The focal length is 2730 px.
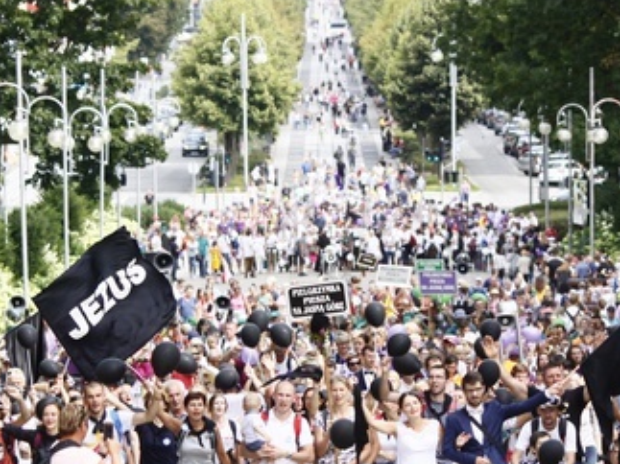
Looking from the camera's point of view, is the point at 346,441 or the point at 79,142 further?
the point at 79,142

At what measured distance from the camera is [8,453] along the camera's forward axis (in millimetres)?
20371

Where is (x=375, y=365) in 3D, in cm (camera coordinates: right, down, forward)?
(58, 118, 2410)

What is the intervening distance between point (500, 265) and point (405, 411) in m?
59.3

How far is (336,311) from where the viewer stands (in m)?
31.8

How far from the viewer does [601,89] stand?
71250mm

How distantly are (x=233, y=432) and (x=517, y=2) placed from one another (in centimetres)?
4901

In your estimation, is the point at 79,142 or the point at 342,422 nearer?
the point at 342,422

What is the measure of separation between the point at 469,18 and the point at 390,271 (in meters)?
34.2

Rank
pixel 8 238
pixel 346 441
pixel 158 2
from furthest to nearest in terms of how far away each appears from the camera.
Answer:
pixel 158 2 > pixel 8 238 > pixel 346 441

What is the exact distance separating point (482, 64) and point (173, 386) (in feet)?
188

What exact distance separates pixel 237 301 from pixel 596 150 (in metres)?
24.9

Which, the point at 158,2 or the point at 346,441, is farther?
the point at 158,2

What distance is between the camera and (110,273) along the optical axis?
22.3m

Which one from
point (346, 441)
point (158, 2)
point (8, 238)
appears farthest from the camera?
point (158, 2)

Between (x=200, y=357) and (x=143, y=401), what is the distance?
206 inches

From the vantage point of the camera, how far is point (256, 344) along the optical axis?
26150mm

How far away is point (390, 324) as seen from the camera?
4059 centimetres

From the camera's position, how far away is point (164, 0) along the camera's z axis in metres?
77.4

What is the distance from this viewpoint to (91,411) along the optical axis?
16891 millimetres

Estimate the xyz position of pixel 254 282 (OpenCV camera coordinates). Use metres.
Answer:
(-1.52, 1.39, 74.81)

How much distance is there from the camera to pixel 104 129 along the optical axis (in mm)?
77420

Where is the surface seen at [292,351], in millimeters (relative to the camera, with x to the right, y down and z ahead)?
(-172, 1194, 27165)
